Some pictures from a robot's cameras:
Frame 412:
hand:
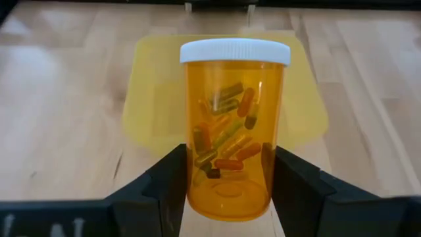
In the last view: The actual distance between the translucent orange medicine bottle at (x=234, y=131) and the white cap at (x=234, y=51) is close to 27 mm.
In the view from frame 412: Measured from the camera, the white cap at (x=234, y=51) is 70 mm away.
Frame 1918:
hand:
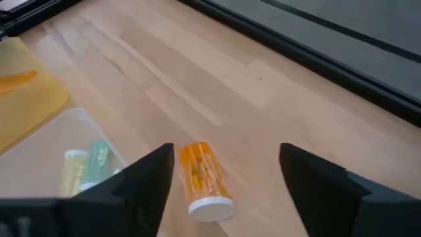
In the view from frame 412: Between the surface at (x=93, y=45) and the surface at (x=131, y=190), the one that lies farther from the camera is the surface at (x=93, y=45).
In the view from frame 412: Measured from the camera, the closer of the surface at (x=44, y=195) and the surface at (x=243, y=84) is the surface at (x=243, y=84).
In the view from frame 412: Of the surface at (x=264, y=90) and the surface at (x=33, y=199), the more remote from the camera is the surface at (x=33, y=199).
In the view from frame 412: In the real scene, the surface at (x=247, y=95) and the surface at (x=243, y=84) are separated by 4 mm, point to point.
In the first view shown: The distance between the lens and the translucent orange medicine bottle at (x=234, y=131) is 76 mm.
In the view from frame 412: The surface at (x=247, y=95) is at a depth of 74 mm.
